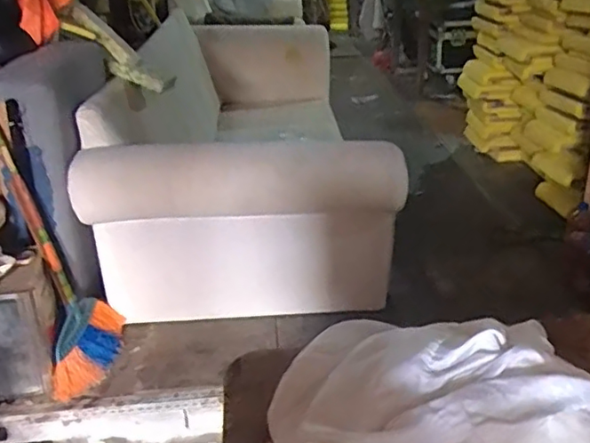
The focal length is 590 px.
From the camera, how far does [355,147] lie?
1585 mm

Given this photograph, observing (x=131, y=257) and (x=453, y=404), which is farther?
(x=131, y=257)

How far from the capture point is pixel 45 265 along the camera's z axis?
5.822 ft

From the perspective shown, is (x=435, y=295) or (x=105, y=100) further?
(x=435, y=295)

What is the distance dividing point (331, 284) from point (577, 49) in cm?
158.0

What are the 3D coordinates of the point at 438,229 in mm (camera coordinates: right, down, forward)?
(613, 32, 2509)

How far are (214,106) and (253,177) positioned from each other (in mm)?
1178

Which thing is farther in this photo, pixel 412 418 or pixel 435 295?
pixel 435 295

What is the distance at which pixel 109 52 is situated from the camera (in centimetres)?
202.8

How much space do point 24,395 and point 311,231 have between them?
985 mm

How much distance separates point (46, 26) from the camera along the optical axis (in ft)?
6.41

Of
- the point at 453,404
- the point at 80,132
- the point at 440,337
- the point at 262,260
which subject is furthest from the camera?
the point at 262,260

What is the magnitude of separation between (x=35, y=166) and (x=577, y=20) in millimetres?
2211

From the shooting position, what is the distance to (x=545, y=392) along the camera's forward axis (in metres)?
0.62

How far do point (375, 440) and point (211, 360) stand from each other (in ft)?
4.62

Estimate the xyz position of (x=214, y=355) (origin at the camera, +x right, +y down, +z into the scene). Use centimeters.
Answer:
(-26.7, 44.5, 197.4)

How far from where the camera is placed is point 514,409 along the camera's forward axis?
60.5 cm

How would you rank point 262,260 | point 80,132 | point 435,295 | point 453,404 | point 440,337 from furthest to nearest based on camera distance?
point 435,295
point 262,260
point 80,132
point 440,337
point 453,404

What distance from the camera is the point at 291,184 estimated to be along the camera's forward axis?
5.474 ft

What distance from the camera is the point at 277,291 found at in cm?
194.6

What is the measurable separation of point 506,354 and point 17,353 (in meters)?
1.52

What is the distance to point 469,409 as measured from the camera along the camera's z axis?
0.60 meters

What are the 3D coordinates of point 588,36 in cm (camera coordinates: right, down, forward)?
(123.4, -77.5, 245.0)
